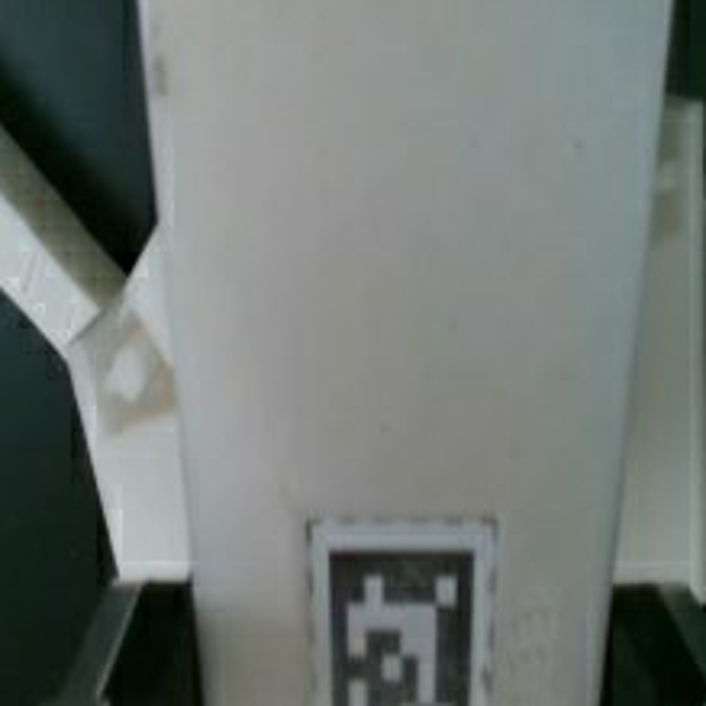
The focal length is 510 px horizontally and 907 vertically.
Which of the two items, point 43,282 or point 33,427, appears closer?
point 43,282

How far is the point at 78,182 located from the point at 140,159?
0.030m

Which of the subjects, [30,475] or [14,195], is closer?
[14,195]

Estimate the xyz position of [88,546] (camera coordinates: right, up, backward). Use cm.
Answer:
(-14.1, -5.8, -27.5)

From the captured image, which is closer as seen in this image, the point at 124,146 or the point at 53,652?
the point at 124,146

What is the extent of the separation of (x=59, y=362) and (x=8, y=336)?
2.7cm

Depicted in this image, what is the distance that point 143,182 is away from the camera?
23.8 centimetres

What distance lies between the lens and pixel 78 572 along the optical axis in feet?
0.912

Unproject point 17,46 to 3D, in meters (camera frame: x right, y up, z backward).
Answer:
(-0.151, 0.078, -0.231)

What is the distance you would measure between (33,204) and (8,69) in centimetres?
3.9

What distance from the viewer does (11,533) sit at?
0.277 m

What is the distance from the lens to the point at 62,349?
0.750ft

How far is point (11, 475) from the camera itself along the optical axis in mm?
271

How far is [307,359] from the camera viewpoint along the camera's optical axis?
0.220ft

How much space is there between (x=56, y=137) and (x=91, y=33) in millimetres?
32

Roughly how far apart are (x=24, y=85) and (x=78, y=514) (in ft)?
0.402

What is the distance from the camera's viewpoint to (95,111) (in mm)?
234

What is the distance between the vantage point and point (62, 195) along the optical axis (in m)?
0.240

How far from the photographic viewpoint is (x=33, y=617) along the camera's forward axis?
0.285 meters

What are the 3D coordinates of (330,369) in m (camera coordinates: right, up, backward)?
(-0.003, -0.001, -0.067)

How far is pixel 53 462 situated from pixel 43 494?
13mm
